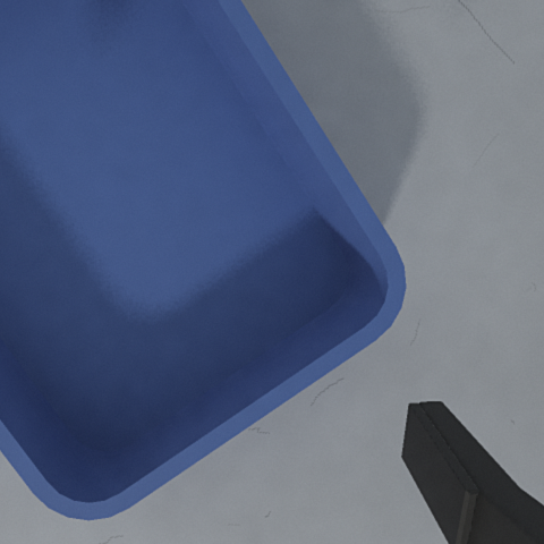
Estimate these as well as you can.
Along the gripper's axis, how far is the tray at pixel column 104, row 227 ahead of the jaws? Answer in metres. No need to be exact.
0.09 meters
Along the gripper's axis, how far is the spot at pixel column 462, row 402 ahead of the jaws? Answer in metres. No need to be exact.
0.08 meters
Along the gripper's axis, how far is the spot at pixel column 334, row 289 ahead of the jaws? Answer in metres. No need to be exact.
0.08 meters
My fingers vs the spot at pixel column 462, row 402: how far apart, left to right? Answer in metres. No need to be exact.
0.11 meters to the right
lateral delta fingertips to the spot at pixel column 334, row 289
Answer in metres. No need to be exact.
0.06 meters to the right
